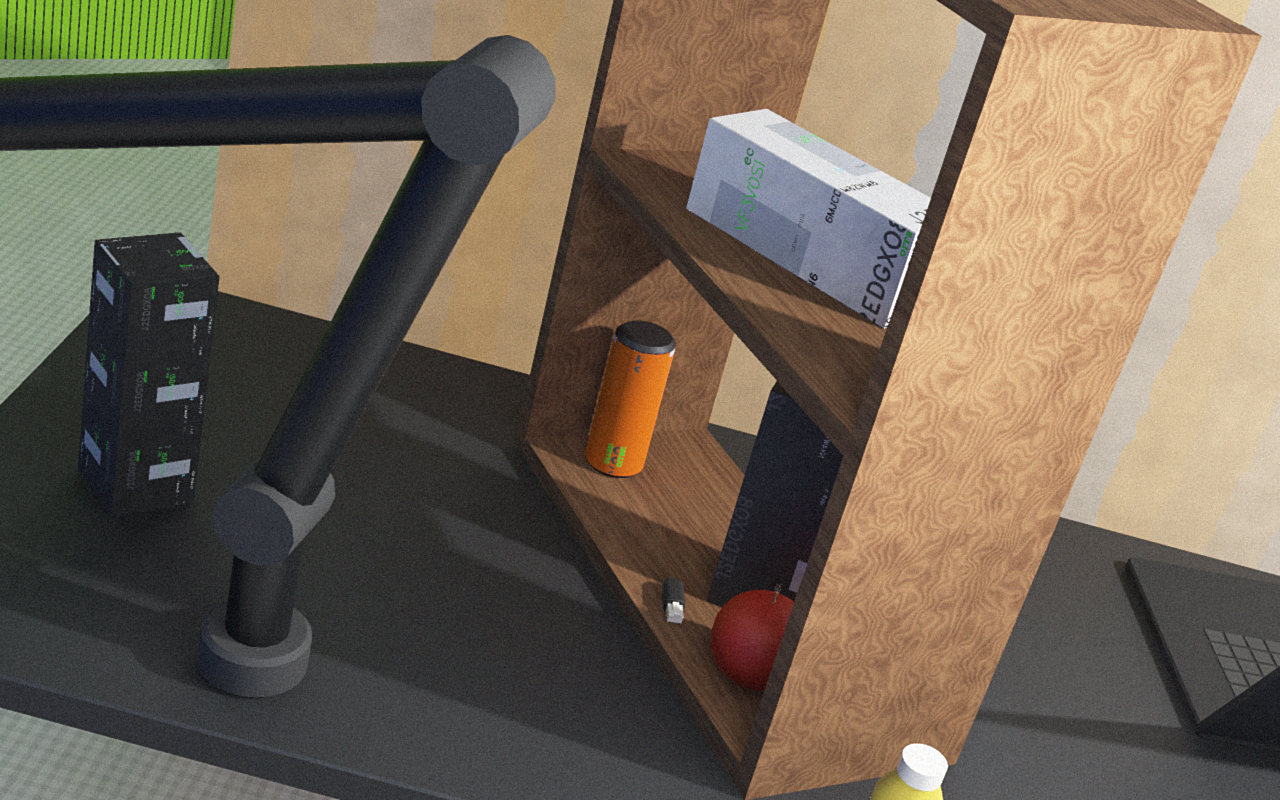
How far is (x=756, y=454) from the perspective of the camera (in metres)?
1.301

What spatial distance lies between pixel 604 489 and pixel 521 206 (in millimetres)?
489

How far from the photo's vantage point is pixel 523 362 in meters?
1.954

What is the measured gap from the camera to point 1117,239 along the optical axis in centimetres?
105.5

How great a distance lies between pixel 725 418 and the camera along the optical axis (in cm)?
195.3

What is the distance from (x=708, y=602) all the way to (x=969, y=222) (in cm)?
48.2

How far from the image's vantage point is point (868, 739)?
1232mm

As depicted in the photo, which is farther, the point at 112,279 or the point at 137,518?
the point at 137,518

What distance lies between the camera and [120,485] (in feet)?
4.298

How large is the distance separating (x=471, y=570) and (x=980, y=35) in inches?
30.26

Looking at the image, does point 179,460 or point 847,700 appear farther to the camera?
point 179,460

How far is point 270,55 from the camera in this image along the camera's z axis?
5.971 feet

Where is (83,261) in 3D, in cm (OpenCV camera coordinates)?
(-104.6, -26.0, 321.3)

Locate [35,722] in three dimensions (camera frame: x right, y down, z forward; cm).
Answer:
(-77.1, 41.1, 218.0)

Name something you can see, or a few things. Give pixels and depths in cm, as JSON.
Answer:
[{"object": "can", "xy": [630, 398], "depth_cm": 145.6}]

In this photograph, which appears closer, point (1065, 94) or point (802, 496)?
point (1065, 94)

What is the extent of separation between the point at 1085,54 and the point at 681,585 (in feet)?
1.866

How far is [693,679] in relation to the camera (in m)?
1.285
